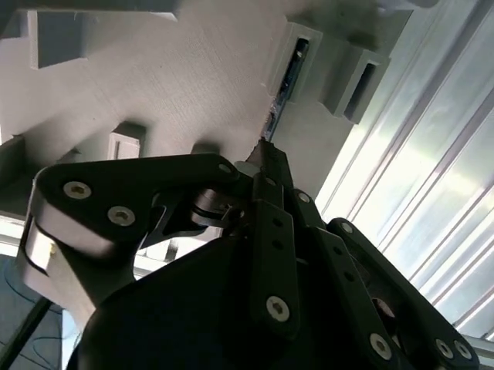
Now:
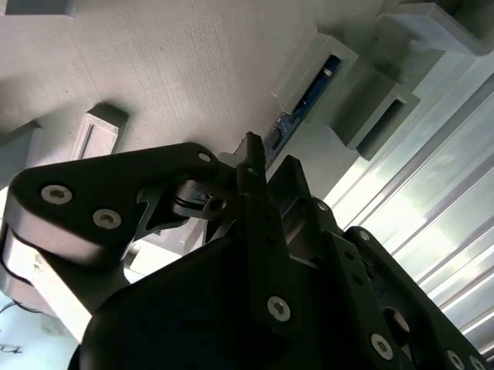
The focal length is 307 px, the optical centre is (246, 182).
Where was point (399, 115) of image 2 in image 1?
[374, 77]
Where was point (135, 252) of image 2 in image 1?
[175, 249]
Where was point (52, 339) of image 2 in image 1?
hidden
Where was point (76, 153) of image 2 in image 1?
hidden
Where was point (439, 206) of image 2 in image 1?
[449, 157]
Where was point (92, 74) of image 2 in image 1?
[110, 100]
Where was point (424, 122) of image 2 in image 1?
[410, 78]
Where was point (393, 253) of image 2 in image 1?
[413, 210]
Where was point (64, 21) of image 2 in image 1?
[82, 63]
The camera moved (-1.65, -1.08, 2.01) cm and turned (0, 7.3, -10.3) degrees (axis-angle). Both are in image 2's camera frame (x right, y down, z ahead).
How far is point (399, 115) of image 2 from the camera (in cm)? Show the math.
Same point in image 1: (374, 77)
Lens distortion: small
Corrected for the turn = (374, 77) rotated by (0, -7.3, 10.3) degrees = (346, 102)
Disparity in x = 346 − 399 = -53 px
Pixels from centre = 346 − 246 = 100 px
Depth = (focal length × move right − pixels from centre × move ahead) ÷ disparity = (307 × (-1.65) − 100 × 2.01) ÷ (-53) = (-506.55 − 201) ÷ (-53) = -707.55 ÷ (-53) = 13.3 cm
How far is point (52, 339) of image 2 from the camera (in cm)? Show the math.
Same point in image 1: hidden, so can't triangulate
Depth by eye ≈ 143.3 cm
